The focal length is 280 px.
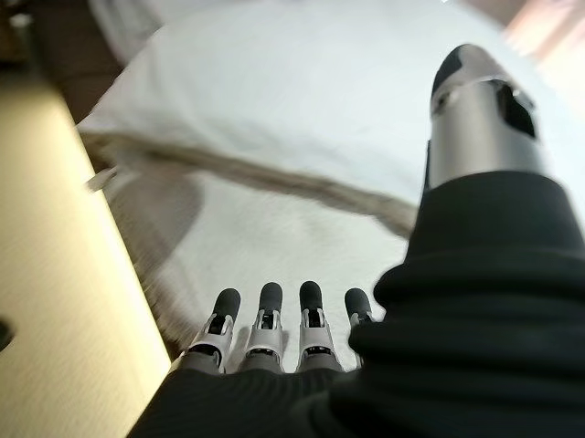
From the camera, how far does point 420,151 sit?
32.1 cm

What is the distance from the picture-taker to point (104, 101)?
39.0 centimetres

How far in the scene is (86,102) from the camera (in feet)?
1.858

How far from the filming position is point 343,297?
0.305 m

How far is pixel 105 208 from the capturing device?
1.458 feet

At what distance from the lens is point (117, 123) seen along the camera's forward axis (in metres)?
0.379

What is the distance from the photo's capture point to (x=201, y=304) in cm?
33.5

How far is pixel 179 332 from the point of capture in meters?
0.338
